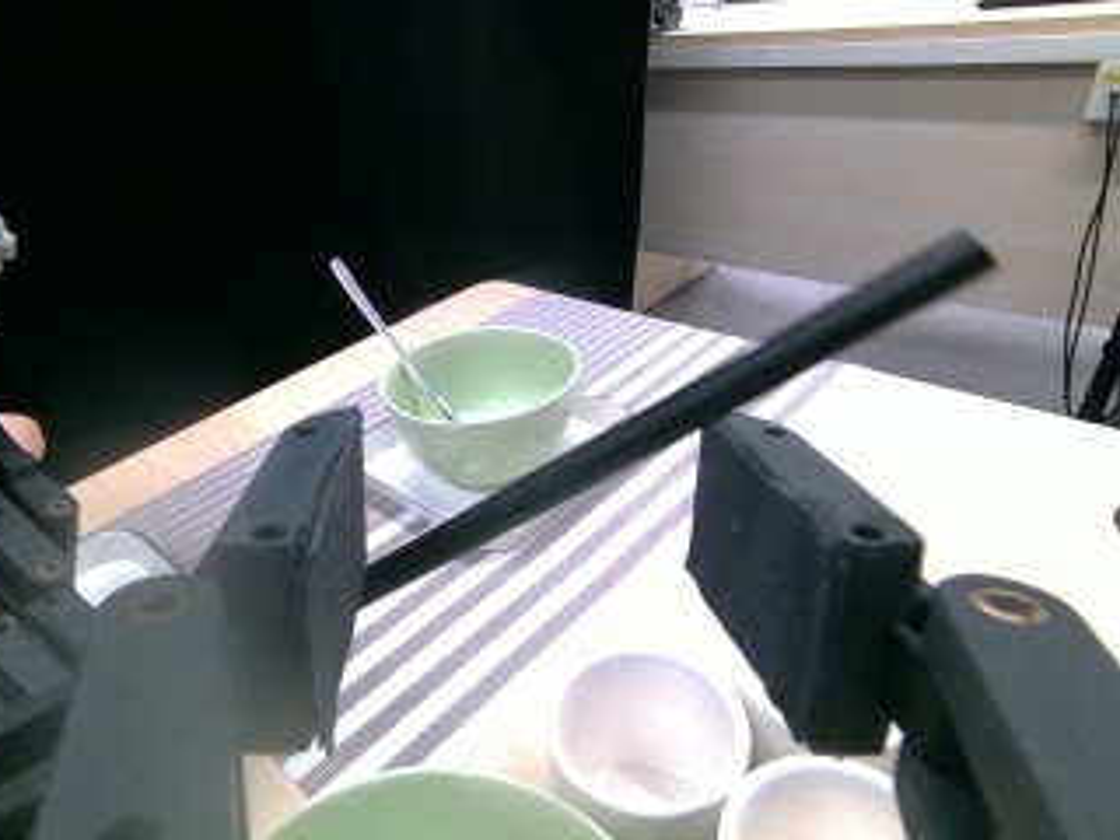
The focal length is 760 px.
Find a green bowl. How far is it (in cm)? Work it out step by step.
Pixel: (498, 369)
Endpoints: (408, 442), (577, 358)
Size in pixels = √((577 - 408)² + (442 - 358)²) = 189 px
Real size ≈ 11.7 cm
Depth = focal length · real size / size in pixels = 760 · 11.7 / 189 = 47.0 cm
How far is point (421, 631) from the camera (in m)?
0.377
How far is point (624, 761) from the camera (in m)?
0.292
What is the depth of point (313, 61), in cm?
94.8
